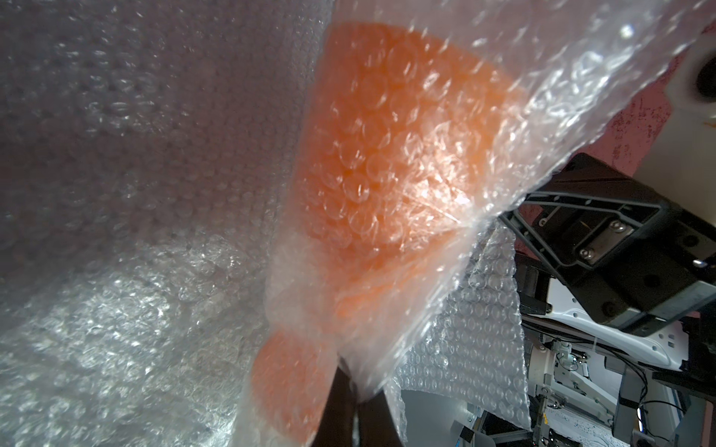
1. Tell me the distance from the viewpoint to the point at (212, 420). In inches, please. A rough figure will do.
7 in
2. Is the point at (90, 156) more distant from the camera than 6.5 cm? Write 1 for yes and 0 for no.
1
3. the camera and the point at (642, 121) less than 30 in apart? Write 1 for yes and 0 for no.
1
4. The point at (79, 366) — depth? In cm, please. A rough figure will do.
13 cm
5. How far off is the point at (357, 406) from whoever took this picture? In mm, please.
68 mm
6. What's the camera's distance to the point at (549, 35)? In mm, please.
56 mm
